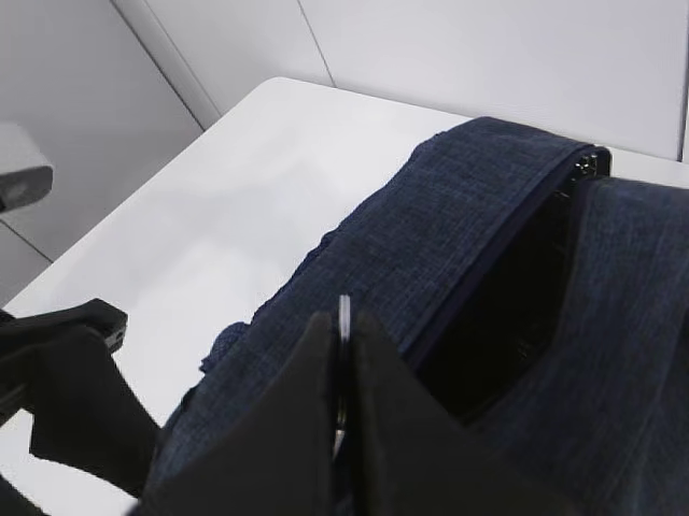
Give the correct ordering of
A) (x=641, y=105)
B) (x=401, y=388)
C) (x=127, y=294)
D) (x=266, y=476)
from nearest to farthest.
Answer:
1. (x=266, y=476)
2. (x=401, y=388)
3. (x=641, y=105)
4. (x=127, y=294)

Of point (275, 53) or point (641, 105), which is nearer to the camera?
point (641, 105)

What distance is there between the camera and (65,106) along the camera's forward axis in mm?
891

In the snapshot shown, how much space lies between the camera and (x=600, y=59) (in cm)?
38.6

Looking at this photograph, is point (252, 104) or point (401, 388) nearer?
point (401, 388)

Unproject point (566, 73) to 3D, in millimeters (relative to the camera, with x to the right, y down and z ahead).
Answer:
(172, -129, 415)

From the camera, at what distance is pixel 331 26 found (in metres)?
0.578

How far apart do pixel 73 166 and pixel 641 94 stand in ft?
2.894

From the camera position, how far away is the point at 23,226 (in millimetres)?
920

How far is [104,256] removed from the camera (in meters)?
0.636

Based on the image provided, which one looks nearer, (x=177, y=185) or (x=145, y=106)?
(x=177, y=185)

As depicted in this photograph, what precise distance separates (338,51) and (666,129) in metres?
0.352

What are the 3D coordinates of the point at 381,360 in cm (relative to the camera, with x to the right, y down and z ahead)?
(0.6, 2.2, 9.4)

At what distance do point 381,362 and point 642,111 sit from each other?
38.7 cm

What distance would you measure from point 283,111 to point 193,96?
0.365 meters

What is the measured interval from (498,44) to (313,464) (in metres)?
0.438

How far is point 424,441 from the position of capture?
0.071 metres

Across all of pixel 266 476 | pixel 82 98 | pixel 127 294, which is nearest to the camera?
pixel 266 476

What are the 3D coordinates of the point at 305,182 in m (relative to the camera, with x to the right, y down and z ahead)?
(-0.046, -0.062, 0.580)

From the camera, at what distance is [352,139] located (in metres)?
0.597

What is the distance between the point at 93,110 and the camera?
36.24 inches

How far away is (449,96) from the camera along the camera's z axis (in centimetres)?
53.5

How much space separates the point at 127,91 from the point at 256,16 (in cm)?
40.2
